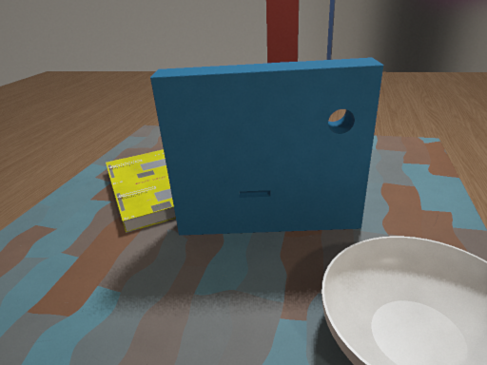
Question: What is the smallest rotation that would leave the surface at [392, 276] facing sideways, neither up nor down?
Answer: 62 deg

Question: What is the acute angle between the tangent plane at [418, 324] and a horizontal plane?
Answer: 0 deg

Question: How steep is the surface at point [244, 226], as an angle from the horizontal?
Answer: 90 deg

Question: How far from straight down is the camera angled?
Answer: 60 deg

